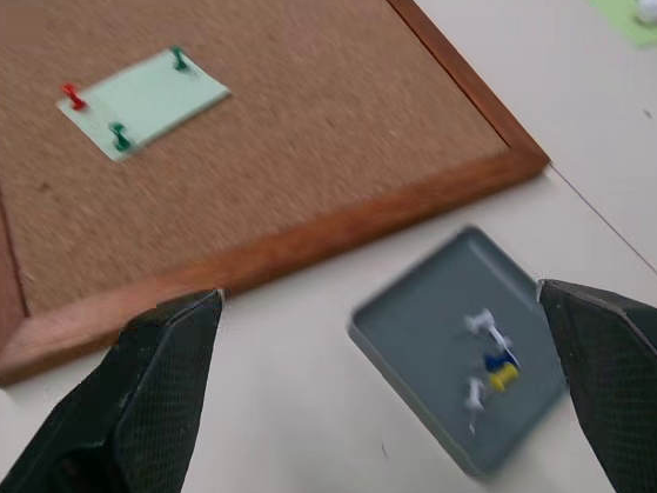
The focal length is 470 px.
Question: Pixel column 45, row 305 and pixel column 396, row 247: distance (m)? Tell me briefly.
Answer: approx 0.163 m

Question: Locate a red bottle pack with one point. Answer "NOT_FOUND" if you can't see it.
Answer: NOT_FOUND

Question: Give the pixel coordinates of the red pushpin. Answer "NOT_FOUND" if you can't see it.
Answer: column 72, row 95

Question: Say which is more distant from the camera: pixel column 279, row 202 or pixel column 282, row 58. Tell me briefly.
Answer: Looks like pixel column 282, row 58.

